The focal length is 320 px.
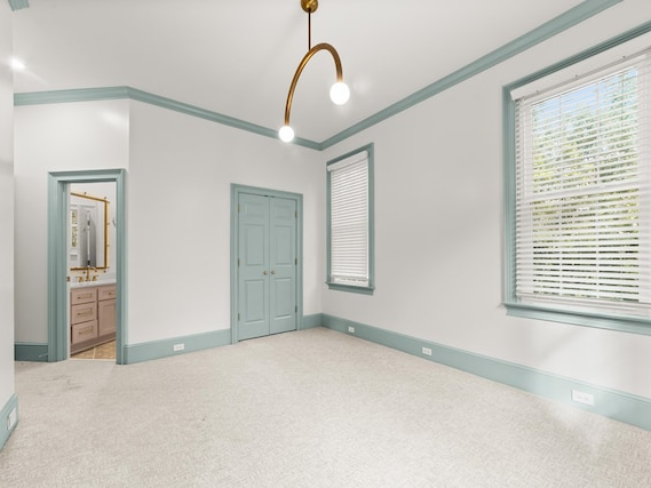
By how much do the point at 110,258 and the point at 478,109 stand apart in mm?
5697

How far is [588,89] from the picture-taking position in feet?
7.77

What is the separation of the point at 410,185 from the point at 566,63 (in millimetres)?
1773

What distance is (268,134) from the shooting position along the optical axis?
15.6 ft

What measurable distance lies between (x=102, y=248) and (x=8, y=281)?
132 inches

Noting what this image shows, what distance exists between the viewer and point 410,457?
1888 millimetres

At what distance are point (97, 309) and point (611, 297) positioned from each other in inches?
228

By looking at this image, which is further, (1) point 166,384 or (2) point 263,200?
(2) point 263,200

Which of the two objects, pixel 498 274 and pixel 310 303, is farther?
pixel 310 303

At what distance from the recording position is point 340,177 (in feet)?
16.5

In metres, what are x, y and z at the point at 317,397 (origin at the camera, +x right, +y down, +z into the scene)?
(-0.06, 1.29, 2.73)

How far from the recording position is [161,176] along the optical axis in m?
3.91

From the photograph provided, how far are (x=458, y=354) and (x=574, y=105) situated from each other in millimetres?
2420

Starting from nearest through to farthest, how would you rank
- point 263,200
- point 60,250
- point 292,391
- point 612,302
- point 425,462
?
point 425,462
point 612,302
point 292,391
point 60,250
point 263,200

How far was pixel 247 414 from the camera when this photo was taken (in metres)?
2.46

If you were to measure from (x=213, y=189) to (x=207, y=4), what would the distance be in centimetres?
221

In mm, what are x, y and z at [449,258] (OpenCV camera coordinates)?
(1308, 157, 3343)

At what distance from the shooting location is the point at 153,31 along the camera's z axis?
2.78 metres

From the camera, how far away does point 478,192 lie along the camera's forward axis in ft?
10.0

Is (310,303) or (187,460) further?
(310,303)

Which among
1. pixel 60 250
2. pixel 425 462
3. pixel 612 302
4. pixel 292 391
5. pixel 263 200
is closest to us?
pixel 425 462

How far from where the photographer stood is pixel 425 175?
3618mm

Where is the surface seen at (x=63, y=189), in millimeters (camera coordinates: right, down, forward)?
(-2993, -629, 3855)
